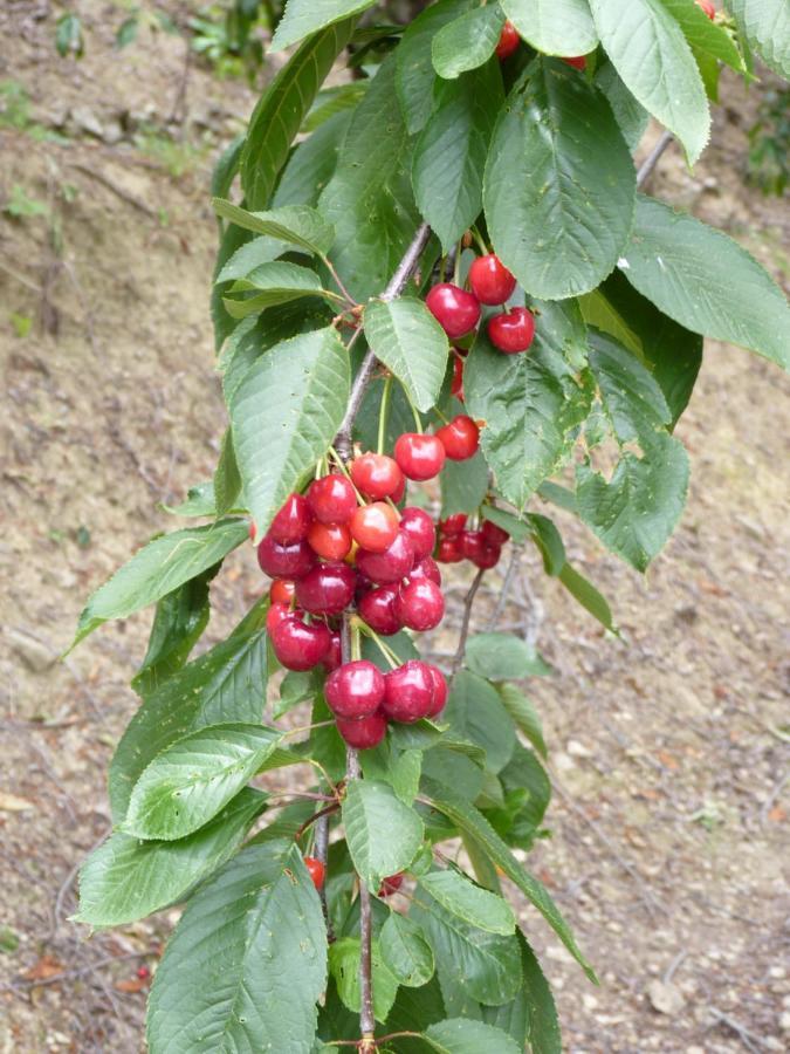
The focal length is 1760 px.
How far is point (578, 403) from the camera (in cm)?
66.1
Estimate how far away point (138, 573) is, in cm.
69.5
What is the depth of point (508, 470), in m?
0.644
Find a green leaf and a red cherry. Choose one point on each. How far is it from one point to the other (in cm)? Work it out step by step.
Green leaf: pixel (558, 183), depth ≈ 62.3 cm
Red cherry: pixel (409, 692), depth ≈ 60.2 cm
Offset in the image plane ≈ 18.6 cm
Depth offset = 62.3 − 60.2 = 2.1 cm
Total distance = √(offset in the image plane² + depth offset²) = √(18.6² + 2.1²) = 18.7 cm
